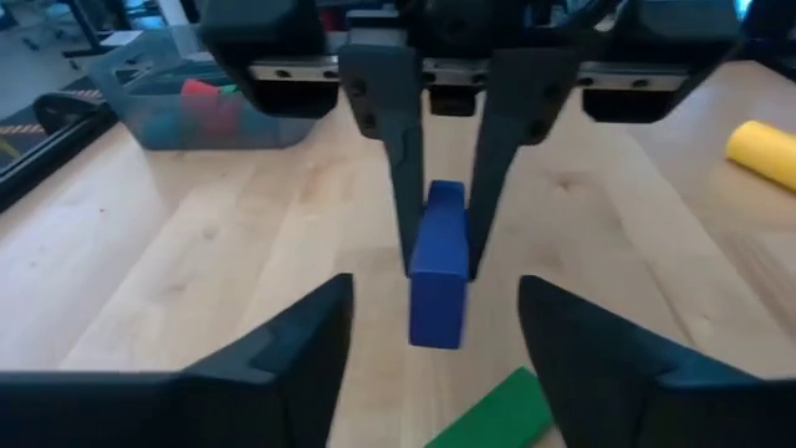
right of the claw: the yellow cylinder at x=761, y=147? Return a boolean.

True

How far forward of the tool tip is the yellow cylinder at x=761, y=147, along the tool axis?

0.19 m.

